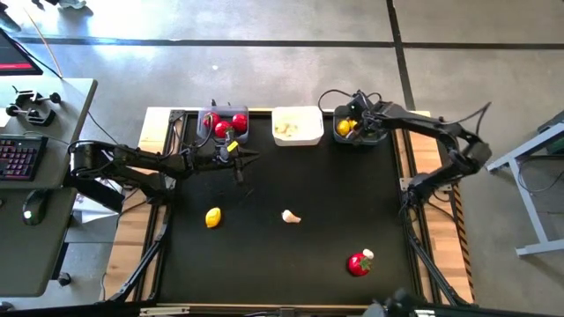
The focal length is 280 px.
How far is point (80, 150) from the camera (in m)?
0.692
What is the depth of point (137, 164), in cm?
75.5
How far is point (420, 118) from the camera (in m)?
0.755
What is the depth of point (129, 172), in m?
0.819
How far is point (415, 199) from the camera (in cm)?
93.9
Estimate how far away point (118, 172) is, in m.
0.778
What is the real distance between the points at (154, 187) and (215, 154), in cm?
22.2
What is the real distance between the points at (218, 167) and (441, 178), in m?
0.675
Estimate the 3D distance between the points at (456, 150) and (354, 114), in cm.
36.1
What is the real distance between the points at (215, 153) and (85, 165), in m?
0.343
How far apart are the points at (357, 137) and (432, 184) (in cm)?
28.2
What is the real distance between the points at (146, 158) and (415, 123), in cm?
73.4
